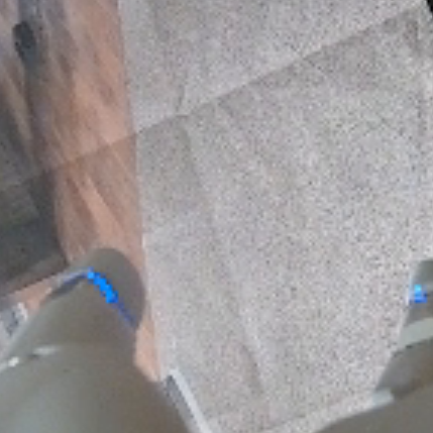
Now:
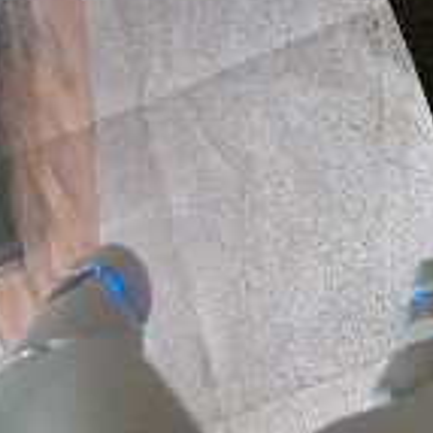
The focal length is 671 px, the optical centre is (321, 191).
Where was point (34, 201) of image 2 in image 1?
[77, 213]
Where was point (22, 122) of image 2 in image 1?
[62, 136]
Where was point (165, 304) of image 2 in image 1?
[210, 313]
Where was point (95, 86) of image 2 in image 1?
[134, 97]
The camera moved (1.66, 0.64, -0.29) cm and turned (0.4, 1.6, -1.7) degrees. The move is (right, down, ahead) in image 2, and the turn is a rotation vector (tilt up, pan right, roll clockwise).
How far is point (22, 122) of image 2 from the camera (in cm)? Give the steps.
In image 1: (62, 136)
Lens distortion: small, but non-square pixels can throw off triangulation
Depth by eye ≈ 51.6 cm
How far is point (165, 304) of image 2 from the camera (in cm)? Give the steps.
In image 1: (210, 313)
Lens distortion: small, but non-square pixels can throw off triangulation
Depth by eye ≈ 47.0 cm
